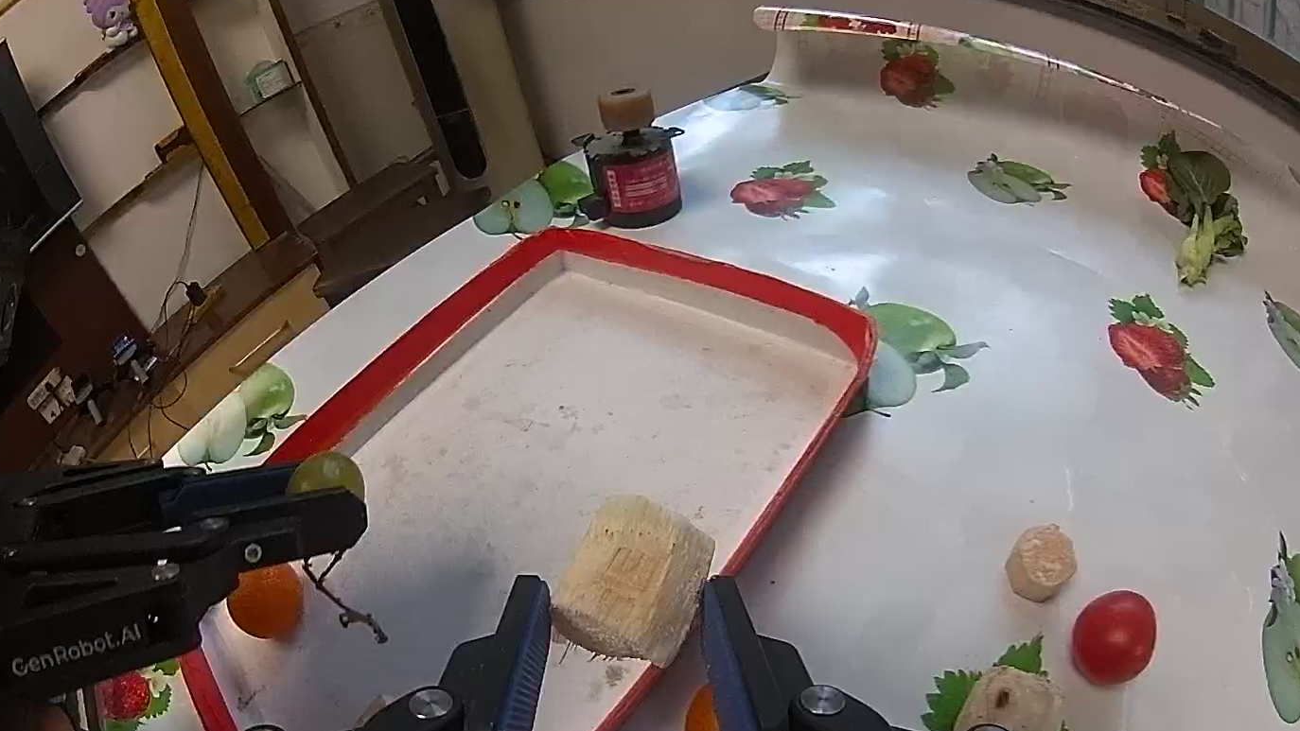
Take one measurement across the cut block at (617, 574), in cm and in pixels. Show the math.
Physical size: about 2.8 cm
Opposite edges: (574, 557), (696, 606)
Size in the image = sqrt((696 - 574)^2 + (606 - 557)^2) = 131 px
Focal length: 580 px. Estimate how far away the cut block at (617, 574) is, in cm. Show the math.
Distance from the camera = focal length * physical size / size in the image = 580 * 2.8 / 131 = 12.4 cm
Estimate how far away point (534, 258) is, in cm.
33.2
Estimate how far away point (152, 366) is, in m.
1.366
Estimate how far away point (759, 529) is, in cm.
18.0
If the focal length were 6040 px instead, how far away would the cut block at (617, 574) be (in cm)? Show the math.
Distance from the camera = focal length * physical size / size in the image = 6040 * 2.8 / 131 = 129.1 cm
